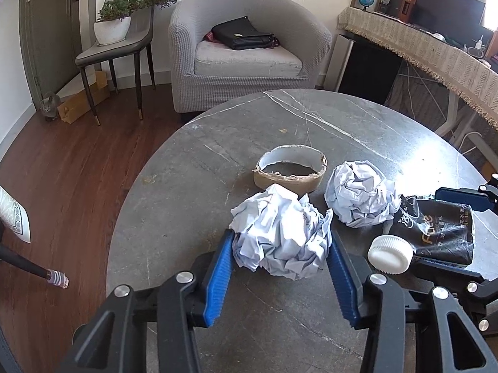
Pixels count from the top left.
> which of the round grey veined stone table located at (216, 141) and the crumpled white paper ball located at (282, 232) does the camera see from farther away
The round grey veined stone table
> Is the crumpled white paper ball located at (282, 232)'s width under 3 centimetres? Reply YES or NO.
NO
> Compute the norm of the vector from the crumpled white paper ball located at (282, 232) to the round grey veined stone table located at (216, 141). I need it in cm.
12.7 centimetres
